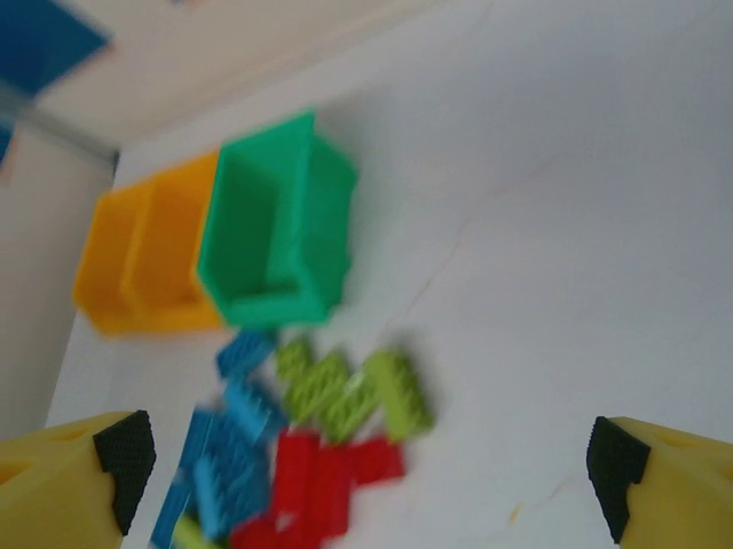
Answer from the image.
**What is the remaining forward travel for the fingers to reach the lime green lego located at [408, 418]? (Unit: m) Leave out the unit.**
0.161

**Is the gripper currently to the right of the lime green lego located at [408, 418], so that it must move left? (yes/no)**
no

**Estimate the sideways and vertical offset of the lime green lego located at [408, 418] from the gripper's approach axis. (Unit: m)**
0.027 to the right; 0.153 down

